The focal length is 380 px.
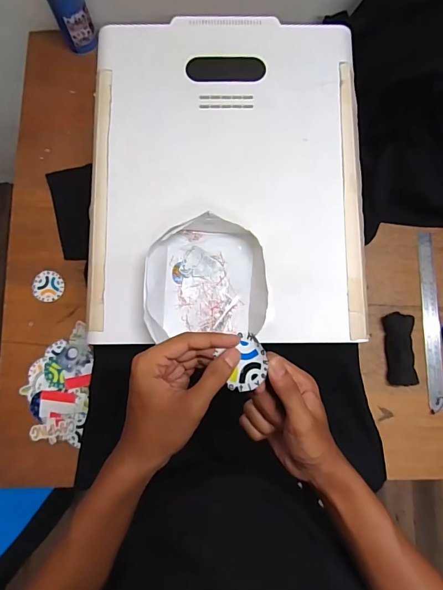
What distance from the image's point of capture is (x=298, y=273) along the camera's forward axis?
0.558 metres

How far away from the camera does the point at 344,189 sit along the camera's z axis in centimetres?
57.0

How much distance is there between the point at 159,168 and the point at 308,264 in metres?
0.263

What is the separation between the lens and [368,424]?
65.4 cm

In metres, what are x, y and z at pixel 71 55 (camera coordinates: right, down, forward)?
(-0.313, -0.500, 0.803)

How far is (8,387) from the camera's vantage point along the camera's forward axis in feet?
2.216

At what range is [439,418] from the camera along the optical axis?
0.678 metres

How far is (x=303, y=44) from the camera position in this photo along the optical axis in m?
0.602

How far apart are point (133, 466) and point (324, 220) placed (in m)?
0.419

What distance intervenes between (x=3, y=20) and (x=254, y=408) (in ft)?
6.843

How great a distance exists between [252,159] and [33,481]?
2.123 feet

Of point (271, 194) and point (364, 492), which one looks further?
point (271, 194)

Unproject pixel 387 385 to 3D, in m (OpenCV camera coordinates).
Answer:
(0.298, 0.163, 0.691)

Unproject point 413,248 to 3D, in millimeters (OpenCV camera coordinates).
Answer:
(364, -89, 728)

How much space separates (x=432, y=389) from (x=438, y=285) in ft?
0.631

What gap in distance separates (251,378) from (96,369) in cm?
35.7

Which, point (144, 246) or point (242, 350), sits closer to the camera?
point (242, 350)

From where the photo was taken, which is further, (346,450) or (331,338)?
(346,450)

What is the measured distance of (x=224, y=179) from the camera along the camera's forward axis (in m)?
0.583

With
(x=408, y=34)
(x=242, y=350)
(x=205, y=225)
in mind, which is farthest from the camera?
(x=408, y=34)

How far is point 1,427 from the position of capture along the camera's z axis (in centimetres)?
66.3

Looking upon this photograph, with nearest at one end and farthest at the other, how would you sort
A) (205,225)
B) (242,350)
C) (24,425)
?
(242,350), (205,225), (24,425)

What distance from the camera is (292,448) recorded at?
14.07 inches
